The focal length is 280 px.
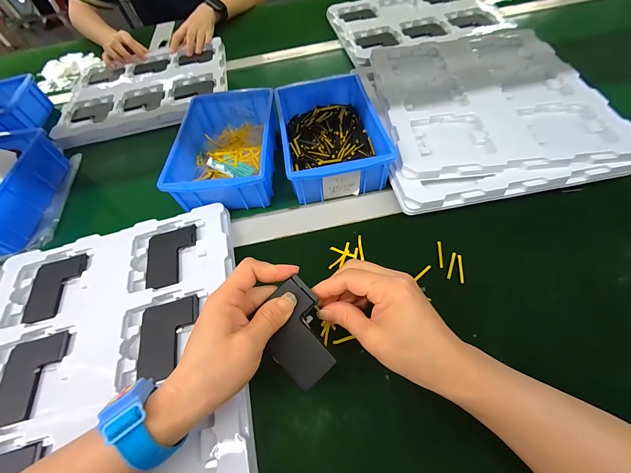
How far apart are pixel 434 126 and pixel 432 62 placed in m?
0.18

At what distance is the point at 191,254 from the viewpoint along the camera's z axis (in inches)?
13.44

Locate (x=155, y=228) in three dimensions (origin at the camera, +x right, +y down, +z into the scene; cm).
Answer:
(-21.1, -1.0, 36.6)

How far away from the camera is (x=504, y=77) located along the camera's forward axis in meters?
0.44

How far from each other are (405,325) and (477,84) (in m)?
0.42

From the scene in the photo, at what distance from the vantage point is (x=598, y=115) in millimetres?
367

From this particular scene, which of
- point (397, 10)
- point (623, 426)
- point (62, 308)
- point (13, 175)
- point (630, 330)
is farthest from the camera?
point (397, 10)

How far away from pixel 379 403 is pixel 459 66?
522 millimetres

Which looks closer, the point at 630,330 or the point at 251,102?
the point at 630,330

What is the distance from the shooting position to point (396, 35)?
59.0cm

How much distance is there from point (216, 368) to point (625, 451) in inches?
10.32

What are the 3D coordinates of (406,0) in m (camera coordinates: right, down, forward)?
(0.225, -0.583, 0.686)

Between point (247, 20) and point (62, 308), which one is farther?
point (247, 20)

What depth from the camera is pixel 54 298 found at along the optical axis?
1.076 feet

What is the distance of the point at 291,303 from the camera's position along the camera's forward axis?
23.1cm

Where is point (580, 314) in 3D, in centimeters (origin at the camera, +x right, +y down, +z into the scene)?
(27.4, 8.1, 28.7)

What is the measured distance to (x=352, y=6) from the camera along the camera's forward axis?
0.69 metres

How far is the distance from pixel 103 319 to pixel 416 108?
1.595ft

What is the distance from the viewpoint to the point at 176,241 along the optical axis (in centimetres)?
35.5

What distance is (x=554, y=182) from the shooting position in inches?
13.08

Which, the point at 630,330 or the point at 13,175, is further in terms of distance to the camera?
the point at 13,175

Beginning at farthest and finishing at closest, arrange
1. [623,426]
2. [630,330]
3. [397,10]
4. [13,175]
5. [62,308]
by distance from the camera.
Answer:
[397,10], [13,175], [62,308], [630,330], [623,426]

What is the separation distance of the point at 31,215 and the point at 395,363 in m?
0.53
